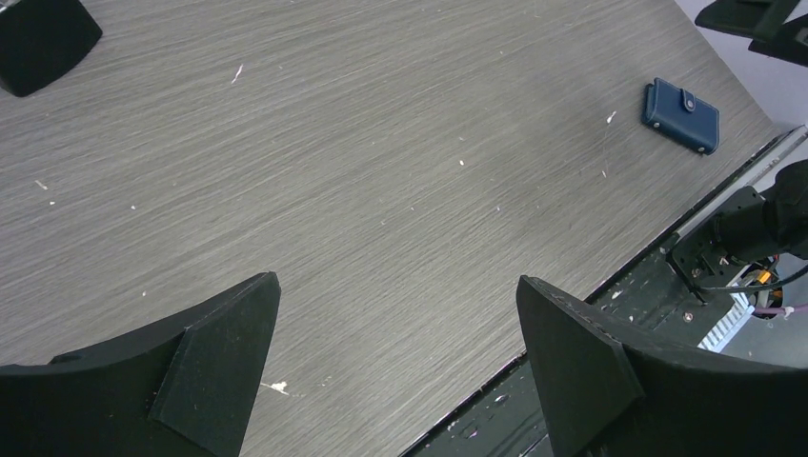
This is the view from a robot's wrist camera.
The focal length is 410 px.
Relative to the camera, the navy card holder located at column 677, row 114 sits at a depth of 54cm.
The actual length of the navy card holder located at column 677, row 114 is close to 11cm.
